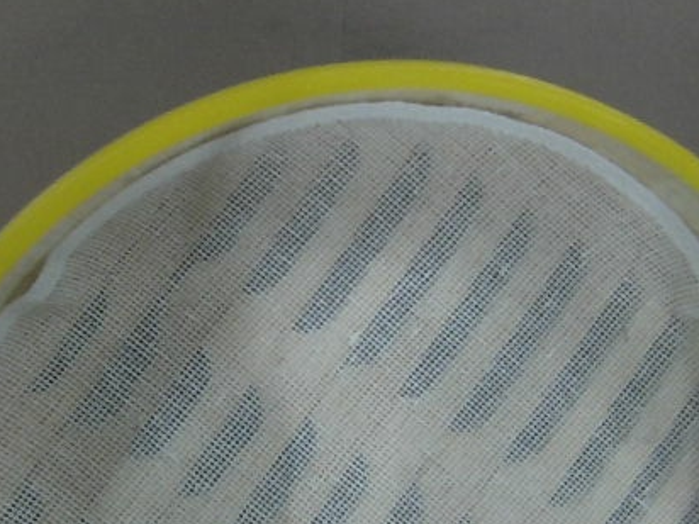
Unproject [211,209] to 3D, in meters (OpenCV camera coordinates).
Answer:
(-0.033, -0.012, 0.185)

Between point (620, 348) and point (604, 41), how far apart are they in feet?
0.288

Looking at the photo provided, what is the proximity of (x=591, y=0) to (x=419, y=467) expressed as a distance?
0.453 feet

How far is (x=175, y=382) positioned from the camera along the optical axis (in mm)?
189

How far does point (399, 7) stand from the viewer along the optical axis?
0.222 metres

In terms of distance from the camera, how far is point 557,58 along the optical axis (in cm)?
22.8

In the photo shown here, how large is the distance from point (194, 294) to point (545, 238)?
87 millimetres

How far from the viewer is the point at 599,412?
0.672 ft

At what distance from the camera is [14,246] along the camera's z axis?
0.149 meters

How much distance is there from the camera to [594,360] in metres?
0.205

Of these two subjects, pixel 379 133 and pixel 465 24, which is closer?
pixel 379 133

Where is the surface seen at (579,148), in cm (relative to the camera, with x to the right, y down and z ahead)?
(5.2, -2.5, 18.3)

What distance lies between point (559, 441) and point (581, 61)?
106 mm

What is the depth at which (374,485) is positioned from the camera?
0.195m

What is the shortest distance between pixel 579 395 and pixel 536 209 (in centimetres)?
4.9

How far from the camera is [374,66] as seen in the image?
0.532ft

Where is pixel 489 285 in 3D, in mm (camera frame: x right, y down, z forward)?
(35, 6, 201)

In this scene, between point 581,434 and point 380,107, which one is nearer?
point 380,107

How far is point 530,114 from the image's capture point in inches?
6.86
